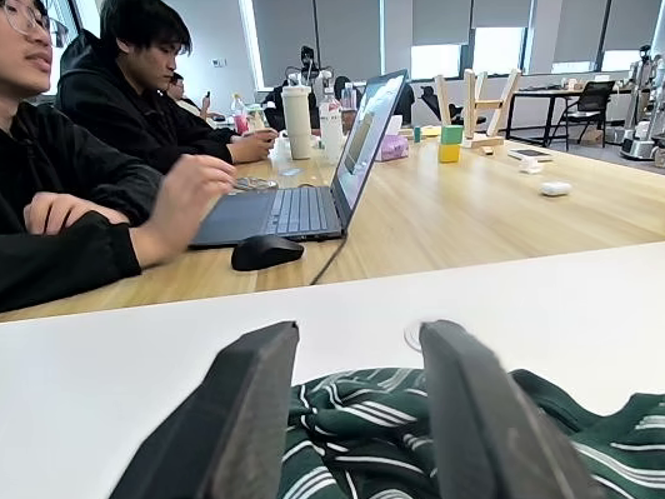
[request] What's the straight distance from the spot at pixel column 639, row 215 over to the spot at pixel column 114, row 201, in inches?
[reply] They're about 30.7 inches apart.
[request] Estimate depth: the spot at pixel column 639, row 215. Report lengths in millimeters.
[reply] Approximately 526 millimeters.
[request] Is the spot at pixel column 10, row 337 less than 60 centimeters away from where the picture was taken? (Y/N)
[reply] Y
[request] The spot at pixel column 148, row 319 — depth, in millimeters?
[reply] I'd say 354 millimeters.
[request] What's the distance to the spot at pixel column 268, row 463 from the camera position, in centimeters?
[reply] About 6.8 centimeters from the camera.
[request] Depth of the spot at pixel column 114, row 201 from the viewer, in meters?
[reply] Roughly 0.622 meters from the viewpoint.
